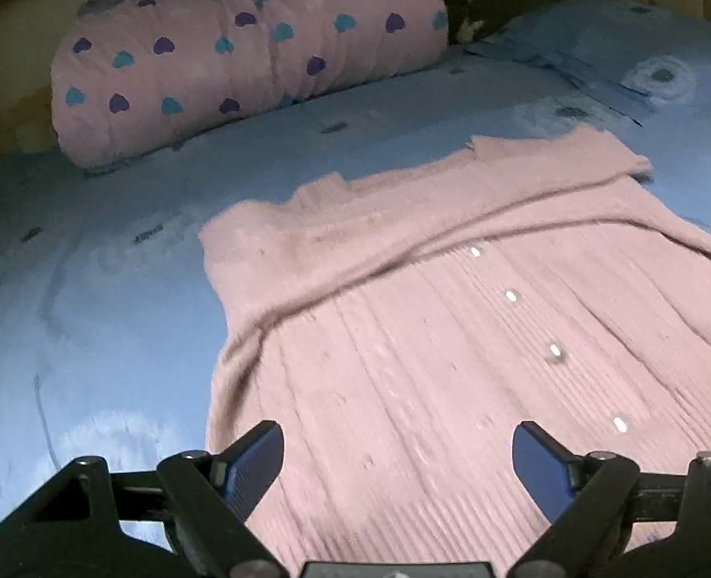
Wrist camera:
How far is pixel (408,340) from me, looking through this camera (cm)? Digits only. 31.7
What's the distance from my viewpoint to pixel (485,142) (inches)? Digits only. 21.6
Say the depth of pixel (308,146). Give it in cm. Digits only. 74.0
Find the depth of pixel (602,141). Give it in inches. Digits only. 18.9
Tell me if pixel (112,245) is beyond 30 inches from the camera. no
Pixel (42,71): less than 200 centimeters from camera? yes
